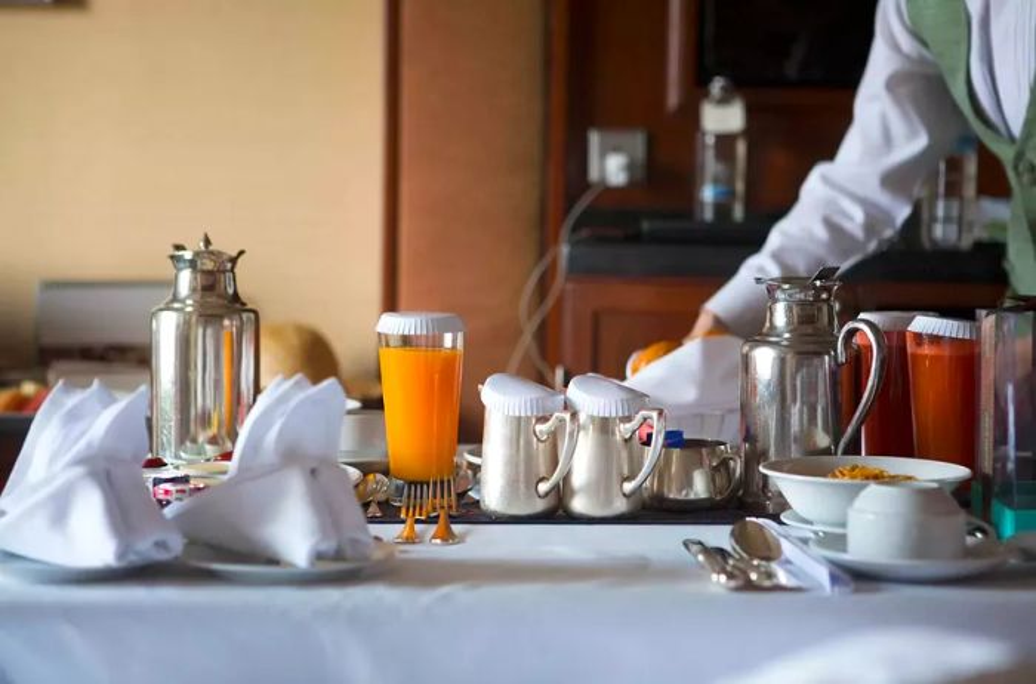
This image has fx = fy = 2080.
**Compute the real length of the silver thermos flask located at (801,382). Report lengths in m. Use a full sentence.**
Judging from the image, the silver thermos flask located at (801,382) is about 0.23 m long.

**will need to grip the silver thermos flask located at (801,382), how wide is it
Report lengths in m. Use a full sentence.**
The breadth of the silver thermos flask located at (801,382) is about 0.12 m.

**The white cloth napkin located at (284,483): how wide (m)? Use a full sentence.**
The white cloth napkin located at (284,483) is approximately 0.15 m in width.

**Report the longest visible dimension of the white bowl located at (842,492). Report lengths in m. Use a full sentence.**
The estimated length of the white bowl located at (842,492) is 0.16 m.

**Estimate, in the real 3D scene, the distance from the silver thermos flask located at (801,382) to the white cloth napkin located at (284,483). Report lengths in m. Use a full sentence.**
As the crow flies, the silver thermos flask located at (801,382) to the white cloth napkin located at (284,483) is 0.51 m.

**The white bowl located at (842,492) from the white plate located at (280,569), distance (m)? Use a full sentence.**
A straight line from the white bowl located at (842,492) to the white plate located at (280,569) would be 0.46 m long.

